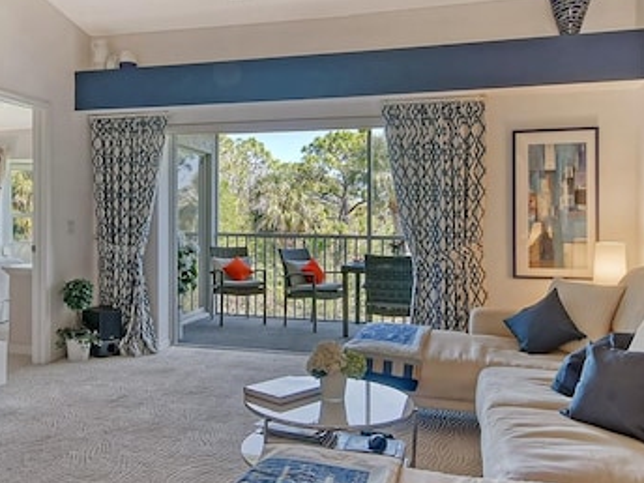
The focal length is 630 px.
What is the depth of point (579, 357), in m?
2.811
